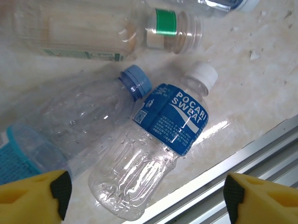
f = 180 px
Q1. How far is the aluminium rail at pixel [218, 172] from the end of the gripper fingers?
A1. It measures 0.174m.

